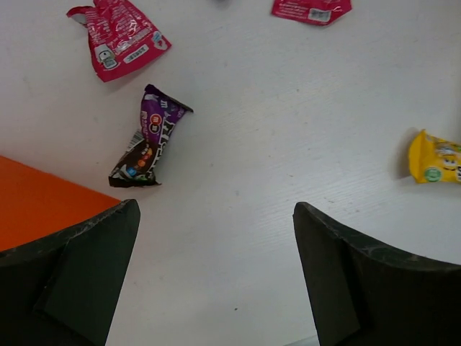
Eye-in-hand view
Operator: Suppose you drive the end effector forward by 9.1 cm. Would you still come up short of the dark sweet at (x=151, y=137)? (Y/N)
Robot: Y
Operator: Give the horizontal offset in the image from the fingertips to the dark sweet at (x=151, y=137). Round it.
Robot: 7 cm left
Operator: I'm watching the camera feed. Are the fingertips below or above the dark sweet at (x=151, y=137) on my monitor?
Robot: below
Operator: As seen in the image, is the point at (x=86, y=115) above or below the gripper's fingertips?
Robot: above
